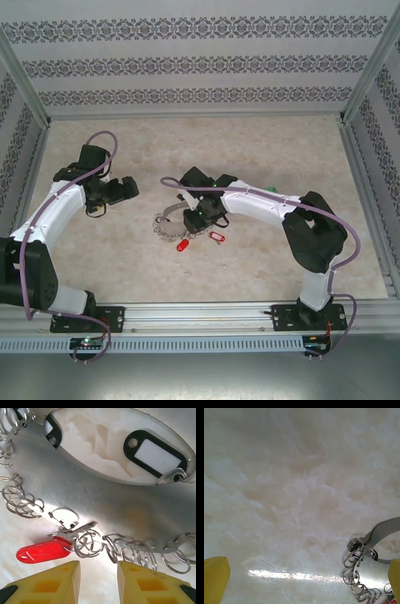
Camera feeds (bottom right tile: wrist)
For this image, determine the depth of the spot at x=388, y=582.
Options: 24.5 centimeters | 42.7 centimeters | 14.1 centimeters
24.5 centimeters
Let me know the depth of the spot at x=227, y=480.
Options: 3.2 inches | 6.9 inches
6.9 inches
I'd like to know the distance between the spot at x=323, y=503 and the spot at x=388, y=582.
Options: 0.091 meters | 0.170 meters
0.170 meters
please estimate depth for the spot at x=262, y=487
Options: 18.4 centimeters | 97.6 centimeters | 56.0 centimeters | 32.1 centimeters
18.4 centimeters
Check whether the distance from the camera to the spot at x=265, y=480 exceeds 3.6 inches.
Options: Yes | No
Yes
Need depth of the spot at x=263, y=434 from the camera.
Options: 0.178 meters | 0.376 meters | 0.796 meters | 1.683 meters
0.178 meters
